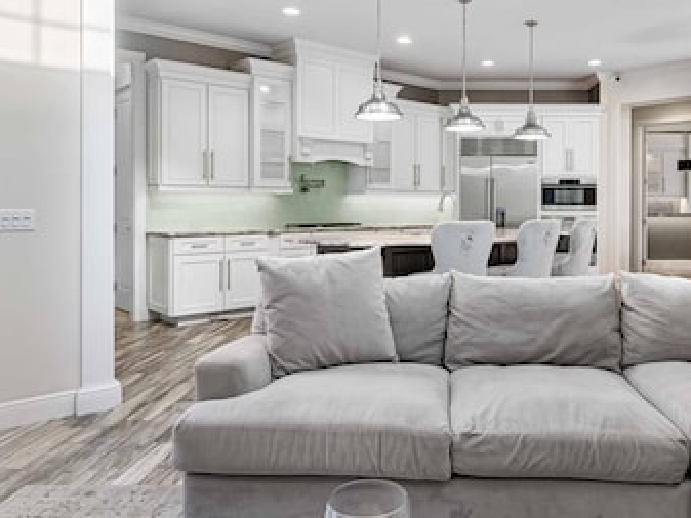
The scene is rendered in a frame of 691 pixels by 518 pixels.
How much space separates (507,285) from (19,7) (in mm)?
2746

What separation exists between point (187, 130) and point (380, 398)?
14.2ft

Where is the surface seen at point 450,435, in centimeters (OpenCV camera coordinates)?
(34, 56, 197)

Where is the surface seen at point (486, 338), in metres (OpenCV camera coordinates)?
(0.62, 0.34, 2.61)

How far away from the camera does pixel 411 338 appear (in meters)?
2.70

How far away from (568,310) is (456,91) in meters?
5.91

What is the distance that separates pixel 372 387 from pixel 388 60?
546 cm

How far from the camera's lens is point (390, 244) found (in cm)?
422

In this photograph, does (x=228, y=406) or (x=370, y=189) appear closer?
(x=228, y=406)

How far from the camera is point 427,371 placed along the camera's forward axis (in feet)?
8.23

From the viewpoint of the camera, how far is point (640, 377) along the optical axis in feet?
7.61

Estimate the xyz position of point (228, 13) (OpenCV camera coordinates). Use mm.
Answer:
(-998, -2171, 5455)

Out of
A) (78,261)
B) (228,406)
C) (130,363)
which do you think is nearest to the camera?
(228,406)

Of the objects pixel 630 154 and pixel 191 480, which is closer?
pixel 191 480

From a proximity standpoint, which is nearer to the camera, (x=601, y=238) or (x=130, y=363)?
(x=130, y=363)

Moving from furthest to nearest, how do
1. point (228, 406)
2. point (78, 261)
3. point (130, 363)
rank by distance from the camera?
1. point (130, 363)
2. point (78, 261)
3. point (228, 406)

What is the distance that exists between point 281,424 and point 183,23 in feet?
15.8

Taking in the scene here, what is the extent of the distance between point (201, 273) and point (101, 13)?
2798 mm

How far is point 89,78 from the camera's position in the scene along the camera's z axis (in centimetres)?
344

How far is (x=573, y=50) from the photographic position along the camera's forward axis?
240 inches

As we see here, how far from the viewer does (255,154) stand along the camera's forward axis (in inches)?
244

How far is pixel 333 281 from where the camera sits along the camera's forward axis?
2613mm

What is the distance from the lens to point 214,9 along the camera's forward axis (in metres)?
5.36
